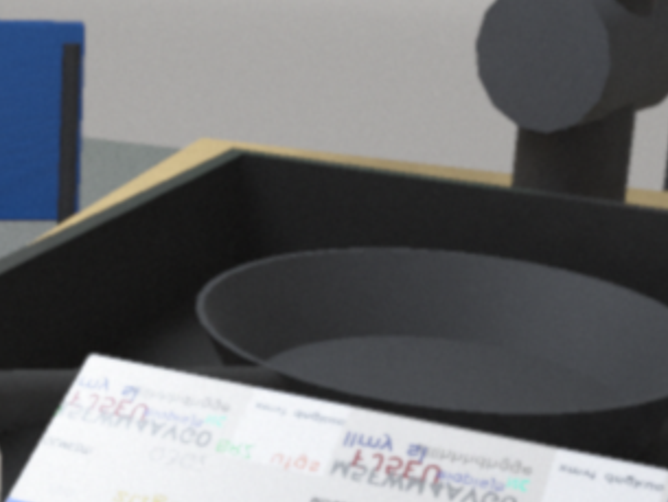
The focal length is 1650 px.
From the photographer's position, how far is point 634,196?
1287mm

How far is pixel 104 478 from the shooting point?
45.7 cm

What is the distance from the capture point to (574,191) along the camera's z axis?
1.016 m

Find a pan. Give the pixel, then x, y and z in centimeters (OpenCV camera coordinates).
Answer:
(428, 347), at (4.9, 5.1, 88.1)

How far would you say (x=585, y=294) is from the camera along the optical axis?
879mm

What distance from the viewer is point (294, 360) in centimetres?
84.5

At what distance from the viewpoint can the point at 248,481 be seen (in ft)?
1.483

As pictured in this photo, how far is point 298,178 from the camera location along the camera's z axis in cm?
98.2
